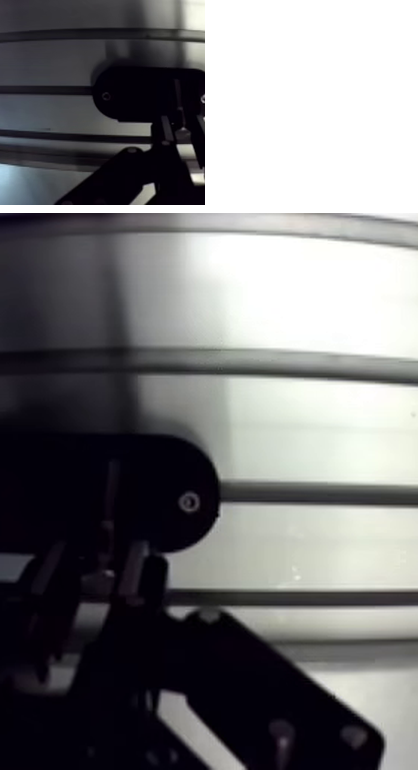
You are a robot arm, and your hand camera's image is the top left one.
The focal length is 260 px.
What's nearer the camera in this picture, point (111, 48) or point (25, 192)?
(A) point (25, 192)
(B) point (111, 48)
(B)
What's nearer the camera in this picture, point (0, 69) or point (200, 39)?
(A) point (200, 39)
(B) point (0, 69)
(A)
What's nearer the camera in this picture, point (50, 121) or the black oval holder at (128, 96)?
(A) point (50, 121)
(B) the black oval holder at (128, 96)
(B)
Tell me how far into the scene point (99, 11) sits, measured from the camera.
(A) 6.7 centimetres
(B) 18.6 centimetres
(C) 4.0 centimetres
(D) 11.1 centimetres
(B)
